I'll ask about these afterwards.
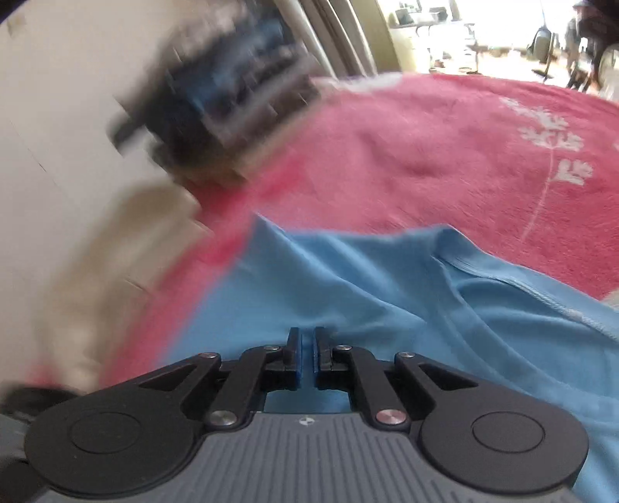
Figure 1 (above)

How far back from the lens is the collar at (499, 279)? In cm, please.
13.8

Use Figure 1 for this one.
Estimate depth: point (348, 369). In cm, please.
8.6

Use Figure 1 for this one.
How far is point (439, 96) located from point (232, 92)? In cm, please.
26.7

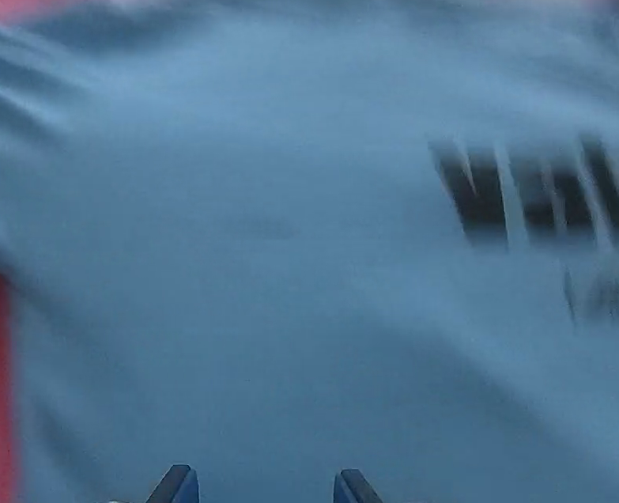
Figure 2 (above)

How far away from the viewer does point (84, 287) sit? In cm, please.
20.7

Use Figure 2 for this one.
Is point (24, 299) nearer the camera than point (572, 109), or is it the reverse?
point (24, 299)

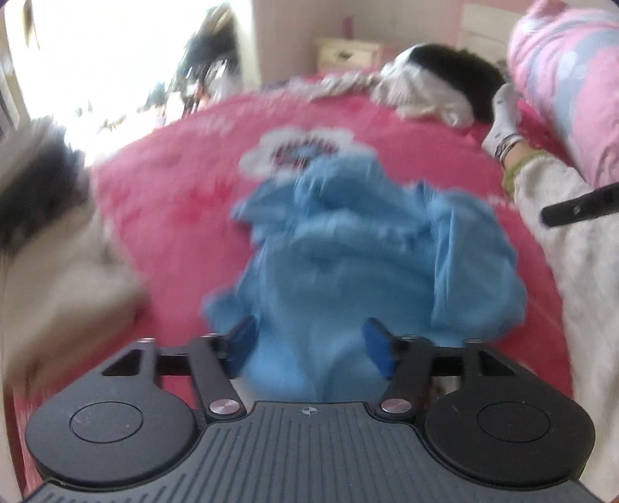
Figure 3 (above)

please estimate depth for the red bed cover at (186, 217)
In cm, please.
43.3

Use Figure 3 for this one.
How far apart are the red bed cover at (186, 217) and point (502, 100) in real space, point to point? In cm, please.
71.5

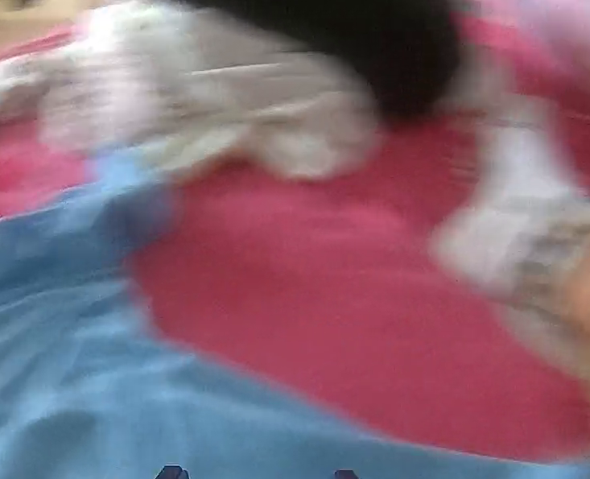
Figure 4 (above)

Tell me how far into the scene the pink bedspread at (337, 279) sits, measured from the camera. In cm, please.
35.7

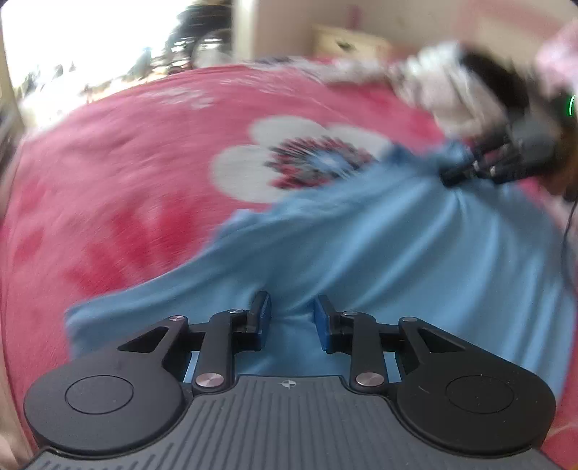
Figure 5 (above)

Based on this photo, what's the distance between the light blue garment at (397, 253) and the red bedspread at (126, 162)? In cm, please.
29.6

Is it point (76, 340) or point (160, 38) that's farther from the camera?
point (160, 38)

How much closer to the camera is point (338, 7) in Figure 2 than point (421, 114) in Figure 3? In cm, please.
30.2

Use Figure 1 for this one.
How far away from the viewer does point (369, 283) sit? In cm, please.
17.4

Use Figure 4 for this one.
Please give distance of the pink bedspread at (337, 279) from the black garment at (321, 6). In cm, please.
25.3

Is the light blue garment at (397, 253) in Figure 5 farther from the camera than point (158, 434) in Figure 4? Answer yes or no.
No.

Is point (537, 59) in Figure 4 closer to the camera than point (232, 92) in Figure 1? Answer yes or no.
No.

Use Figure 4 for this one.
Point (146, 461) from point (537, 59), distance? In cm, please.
70.3

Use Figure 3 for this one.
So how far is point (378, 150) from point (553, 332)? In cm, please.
44.7

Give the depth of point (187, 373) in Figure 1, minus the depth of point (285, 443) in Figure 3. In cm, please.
2.6

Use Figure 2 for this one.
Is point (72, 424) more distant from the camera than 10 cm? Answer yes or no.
Yes.

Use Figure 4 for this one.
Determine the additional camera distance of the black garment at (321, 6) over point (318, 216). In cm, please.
6.6

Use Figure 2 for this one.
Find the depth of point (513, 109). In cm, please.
28.2

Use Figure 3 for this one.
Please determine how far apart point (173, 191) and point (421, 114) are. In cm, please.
59.3

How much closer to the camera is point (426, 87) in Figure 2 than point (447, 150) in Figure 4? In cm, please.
22.2

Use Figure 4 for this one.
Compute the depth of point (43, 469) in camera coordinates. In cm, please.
22.9

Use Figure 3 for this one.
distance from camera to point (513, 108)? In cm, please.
49.9

